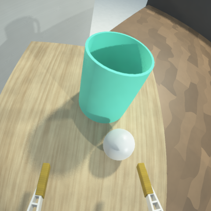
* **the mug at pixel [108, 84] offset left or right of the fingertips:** Right 14 mm
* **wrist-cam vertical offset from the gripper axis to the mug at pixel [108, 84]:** Up 71 mm
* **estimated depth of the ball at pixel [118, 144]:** 163 mm
